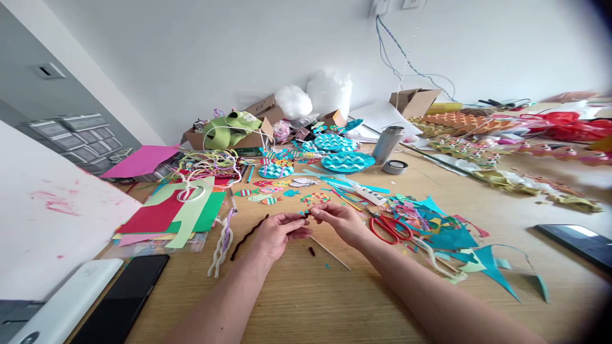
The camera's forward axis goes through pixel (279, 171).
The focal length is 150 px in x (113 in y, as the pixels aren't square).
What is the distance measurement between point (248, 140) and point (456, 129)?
37.62 inches

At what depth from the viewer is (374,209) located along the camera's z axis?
1.301ft

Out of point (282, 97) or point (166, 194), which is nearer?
point (166, 194)

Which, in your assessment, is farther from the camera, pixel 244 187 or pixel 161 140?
pixel 161 140

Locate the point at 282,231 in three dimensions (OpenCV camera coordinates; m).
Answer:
(0.006, 0.146, 0.272)

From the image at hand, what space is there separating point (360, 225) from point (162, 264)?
417 millimetres

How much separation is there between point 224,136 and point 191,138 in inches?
9.88

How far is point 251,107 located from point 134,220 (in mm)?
988

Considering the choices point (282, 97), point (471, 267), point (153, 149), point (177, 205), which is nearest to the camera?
point (471, 267)

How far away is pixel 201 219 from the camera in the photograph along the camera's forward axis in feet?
1.33

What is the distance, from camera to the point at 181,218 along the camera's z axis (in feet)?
1.38

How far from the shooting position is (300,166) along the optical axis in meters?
0.61

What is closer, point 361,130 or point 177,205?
point 177,205

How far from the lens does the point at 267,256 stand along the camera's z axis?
0.834ft

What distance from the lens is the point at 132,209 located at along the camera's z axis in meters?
0.44

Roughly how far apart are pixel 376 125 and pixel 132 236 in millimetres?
1141

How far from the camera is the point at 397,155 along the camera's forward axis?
0.63m

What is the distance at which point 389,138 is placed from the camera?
1.667 ft

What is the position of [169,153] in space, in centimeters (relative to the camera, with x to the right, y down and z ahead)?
(-47.4, -10.3, 64.3)

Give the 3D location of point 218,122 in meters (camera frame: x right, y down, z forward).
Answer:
(-0.203, -0.215, 0.501)

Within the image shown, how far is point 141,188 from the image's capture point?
57.0 centimetres

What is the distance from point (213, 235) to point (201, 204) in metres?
0.14

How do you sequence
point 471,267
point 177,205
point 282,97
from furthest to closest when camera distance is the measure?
point 282,97 → point 177,205 → point 471,267
